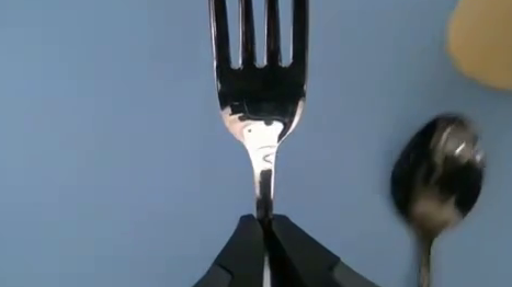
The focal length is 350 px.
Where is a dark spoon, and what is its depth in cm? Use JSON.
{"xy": [437, 183], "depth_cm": 16.3}
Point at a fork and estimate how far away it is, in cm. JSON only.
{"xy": [261, 85], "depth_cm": 10.3}
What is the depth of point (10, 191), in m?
0.198
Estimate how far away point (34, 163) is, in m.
0.199
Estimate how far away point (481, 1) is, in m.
0.150
